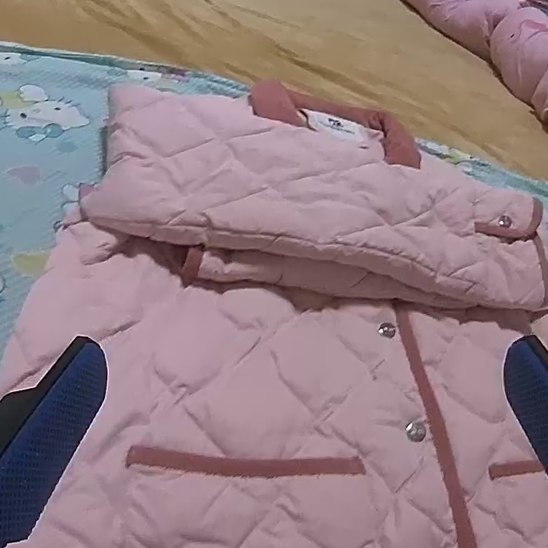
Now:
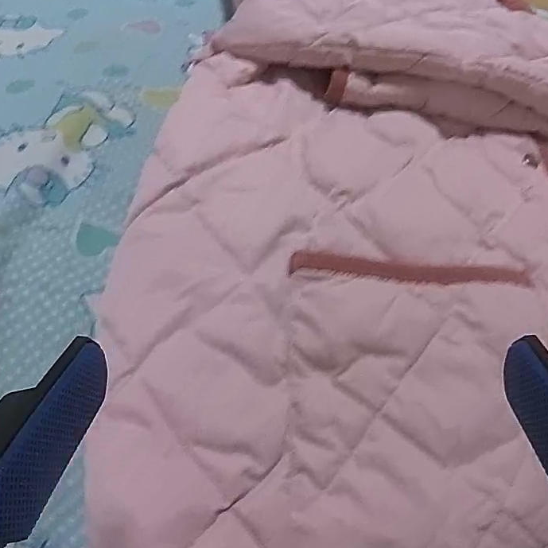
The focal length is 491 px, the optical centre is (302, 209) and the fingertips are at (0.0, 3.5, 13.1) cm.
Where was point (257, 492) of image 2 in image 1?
out of view
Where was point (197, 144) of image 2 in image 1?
[52, 331]
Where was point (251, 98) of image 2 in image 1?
[109, 276]
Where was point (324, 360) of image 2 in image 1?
[155, 544]
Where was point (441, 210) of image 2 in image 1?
[278, 398]
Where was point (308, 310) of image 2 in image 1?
[141, 501]
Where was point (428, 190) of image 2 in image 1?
[269, 376]
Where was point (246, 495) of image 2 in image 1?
out of view
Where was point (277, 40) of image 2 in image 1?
[136, 217]
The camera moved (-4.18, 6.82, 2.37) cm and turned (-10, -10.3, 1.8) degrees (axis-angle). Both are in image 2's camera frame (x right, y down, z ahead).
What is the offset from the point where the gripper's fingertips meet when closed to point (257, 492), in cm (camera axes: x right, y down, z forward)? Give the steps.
In image 1: out of view, so can't triangulate
Depth ≈ 17.5 cm
Right of the camera ≈ -1.8 cm
Down from the camera ≈ 11.5 cm
From the fingertips = (right, down, depth) − fingertips = (-1.8, 11.5, 17.5) − (0.0, 3.5, 13.1) = (-1.8, 8.0, 4.4) cm
Is that point where the fingertips would close? no
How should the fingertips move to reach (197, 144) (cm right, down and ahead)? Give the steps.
In image 1: (52, 331)
Lens distortion: too large to triangulate
Depth ≈ 28.1 cm
Right of the camera = (x − centre x) × depth ÷ focal length = (197 − 302) × 28.1 ÷ 491 = -6.0 cm
Down from the camera = (y − centre y) × depth ÷ focal length = (144 − 209) × 28.1 ÷ 491 = -3.7 cm
From the fingertips = (right, down, depth) − fingertips = (-6.0, -3.7, 28.1) − (0.0, 3.5, 13.1) = (-6.0, -7.2, 15.0) cm
Is that point where the fingertips would close? no
